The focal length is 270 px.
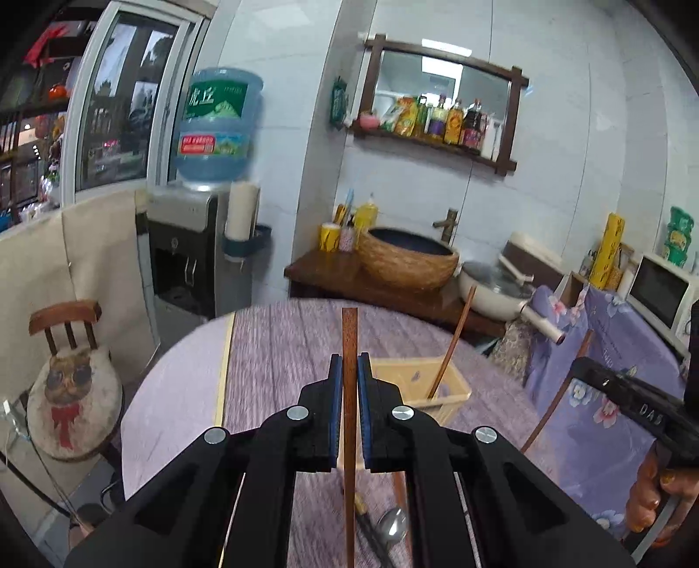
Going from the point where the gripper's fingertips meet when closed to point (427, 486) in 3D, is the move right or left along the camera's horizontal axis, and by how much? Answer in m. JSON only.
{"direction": "right", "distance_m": 0.018}

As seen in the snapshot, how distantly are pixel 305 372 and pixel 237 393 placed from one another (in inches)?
5.26

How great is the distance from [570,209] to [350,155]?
1.121m

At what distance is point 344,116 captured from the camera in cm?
83.4

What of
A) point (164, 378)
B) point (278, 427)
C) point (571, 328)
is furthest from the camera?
point (571, 328)

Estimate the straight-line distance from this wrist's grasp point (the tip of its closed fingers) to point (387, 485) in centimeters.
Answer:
28.7

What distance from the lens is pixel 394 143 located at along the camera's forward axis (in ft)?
3.477

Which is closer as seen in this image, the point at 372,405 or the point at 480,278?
the point at 372,405

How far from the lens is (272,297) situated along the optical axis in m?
1.044

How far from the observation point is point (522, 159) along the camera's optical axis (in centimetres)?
92.8

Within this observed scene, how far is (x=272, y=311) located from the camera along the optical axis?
634 millimetres

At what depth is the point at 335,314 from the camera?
2.241ft

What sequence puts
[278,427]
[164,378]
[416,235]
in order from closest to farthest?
[278,427] → [164,378] → [416,235]

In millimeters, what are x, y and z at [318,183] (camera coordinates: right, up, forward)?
(-125, 427, 982)

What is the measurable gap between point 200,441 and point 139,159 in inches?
41.38

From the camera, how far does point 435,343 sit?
0.642 meters

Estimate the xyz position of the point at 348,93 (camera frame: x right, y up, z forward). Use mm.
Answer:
(-8, 849, 913)

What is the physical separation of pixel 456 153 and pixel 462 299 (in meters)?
0.619

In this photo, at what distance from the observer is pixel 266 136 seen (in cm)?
79.7

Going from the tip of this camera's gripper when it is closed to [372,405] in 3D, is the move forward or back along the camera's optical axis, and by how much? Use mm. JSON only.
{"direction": "back", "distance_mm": 49}

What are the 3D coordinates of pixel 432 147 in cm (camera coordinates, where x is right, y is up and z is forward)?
(35.3, 62.4, 99.0)

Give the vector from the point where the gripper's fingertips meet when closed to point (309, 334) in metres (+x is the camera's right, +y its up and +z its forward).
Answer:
(-0.089, -0.057, 0.455)

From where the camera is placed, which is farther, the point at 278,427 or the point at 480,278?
the point at 480,278

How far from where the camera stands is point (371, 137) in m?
1.074

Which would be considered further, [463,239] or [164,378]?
[463,239]

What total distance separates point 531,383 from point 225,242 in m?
1.087

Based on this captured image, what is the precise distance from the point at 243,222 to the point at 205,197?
5.32 inches
